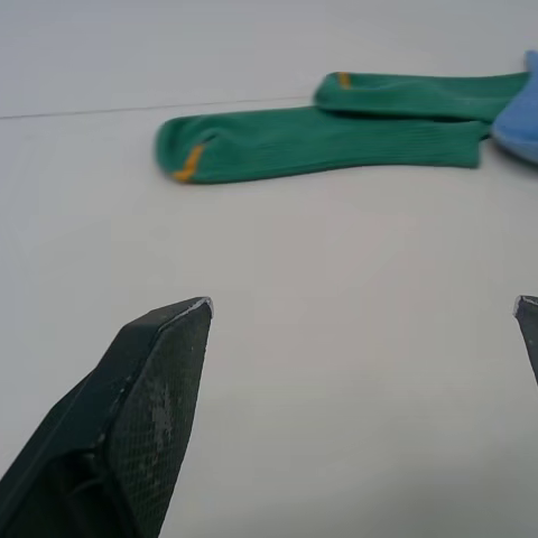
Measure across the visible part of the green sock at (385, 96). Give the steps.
True size ~ 15.0 cm
Endpoints: (315, 96), (512, 98)
Size in the image = sqrt((512 - 315)**2 + (98 - 96)**2) = 197 px
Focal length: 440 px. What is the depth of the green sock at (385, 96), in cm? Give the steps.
Depth = focal length * true size / size in the image = 440 * 15.0 / 197 = 33.5 cm
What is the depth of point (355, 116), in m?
0.309
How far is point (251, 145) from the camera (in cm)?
28.2
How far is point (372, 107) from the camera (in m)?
0.303
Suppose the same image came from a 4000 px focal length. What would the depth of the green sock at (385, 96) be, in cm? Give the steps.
Depth = focal length * true size / size in the image = 4000 * 15.0 / 197 = 304.6 cm
